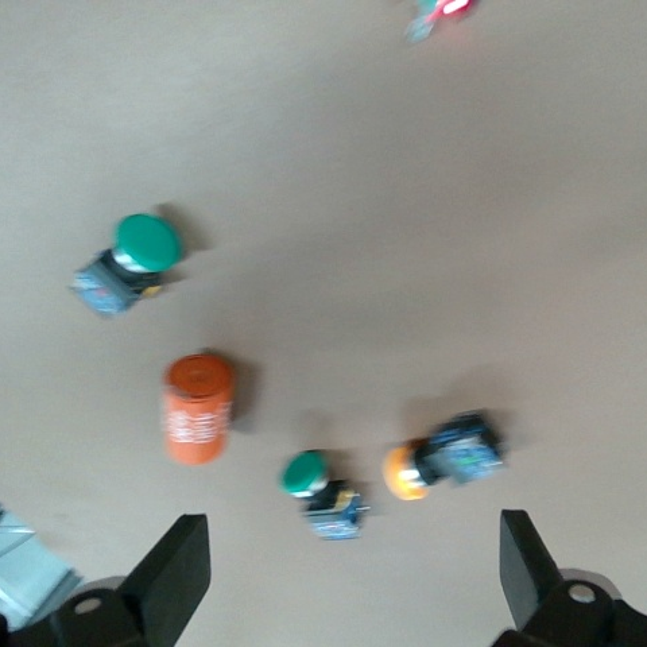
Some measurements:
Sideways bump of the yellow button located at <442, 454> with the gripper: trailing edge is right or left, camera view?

left

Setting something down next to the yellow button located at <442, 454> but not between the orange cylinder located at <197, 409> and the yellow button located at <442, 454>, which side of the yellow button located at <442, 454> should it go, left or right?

right

